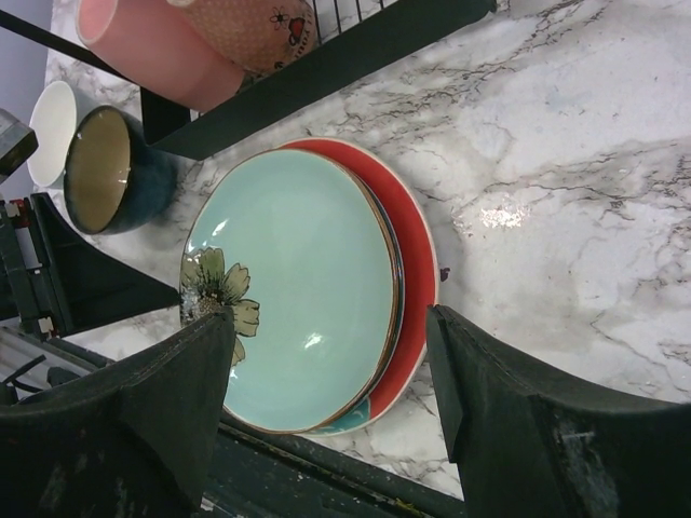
What is the depth of the dark bowl at pixel <140, 175> relative to the red plate at pixel <421, 274>, as seen from the camera: closer or farther?
Answer: Farther.
Image-space vertical direction needed to move the dark bowl at pixel <140, 175> onto the red plate at pixel <421, 274>: up or down?
Answer: Down.
Does the red plate at pixel <421, 274> sit left of your fingertips? (yes/no)
Answer: No.
Is it left or right that the dark bowl at pixel <140, 175> needs to move in order to be horizontally centred in the image?
Answer: Right.
So in this shot, is the dark bowl at pixel <140, 175> right or left of the flowered plate at pixel <288, 245>?
Answer: Left.
